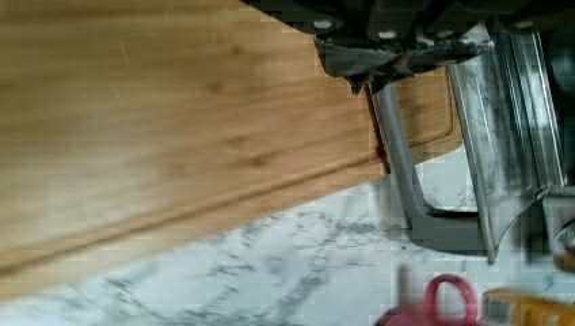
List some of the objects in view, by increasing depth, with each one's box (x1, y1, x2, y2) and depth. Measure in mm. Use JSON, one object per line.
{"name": "wooden cutting board", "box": [0, 0, 461, 300], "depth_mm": 231}
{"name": "gray plastic handle", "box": [373, 84, 487, 255], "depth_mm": 306}

